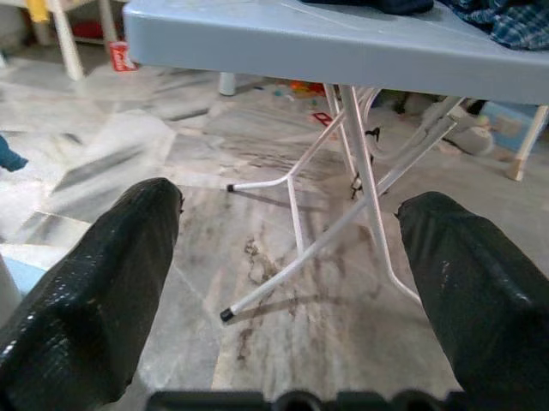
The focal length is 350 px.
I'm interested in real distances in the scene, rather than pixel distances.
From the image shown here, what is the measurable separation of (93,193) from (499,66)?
1.187 metres

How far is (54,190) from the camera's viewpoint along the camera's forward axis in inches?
46.22

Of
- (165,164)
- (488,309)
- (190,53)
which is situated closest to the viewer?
(488,309)

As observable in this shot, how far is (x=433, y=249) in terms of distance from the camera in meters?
0.084

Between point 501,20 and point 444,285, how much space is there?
40.4 centimetres

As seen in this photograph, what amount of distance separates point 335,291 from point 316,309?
86mm

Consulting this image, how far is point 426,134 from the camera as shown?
26.72 inches

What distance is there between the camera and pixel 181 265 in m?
1.010

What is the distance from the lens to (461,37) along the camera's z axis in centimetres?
36.4

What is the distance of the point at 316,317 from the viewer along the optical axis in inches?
36.85

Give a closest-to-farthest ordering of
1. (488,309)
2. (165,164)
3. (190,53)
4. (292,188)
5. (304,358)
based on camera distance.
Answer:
(488,309), (190,53), (304,358), (292,188), (165,164)

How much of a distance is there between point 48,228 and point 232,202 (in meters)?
0.560

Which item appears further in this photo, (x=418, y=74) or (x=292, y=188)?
(x=292, y=188)

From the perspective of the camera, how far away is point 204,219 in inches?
45.58

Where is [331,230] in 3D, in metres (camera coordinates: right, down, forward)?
(0.131, 0.062, 0.815)

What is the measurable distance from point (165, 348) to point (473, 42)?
832mm

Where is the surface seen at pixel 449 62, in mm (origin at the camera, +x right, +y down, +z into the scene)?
(161, -130, 325)

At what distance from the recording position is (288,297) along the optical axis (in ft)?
3.190

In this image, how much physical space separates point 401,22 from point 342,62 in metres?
0.116

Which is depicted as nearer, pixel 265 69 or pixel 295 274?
pixel 265 69

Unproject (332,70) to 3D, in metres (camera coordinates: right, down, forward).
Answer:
(0.053, -0.123, 0.324)

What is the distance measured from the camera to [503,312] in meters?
0.062

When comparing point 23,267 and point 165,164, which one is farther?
point 165,164
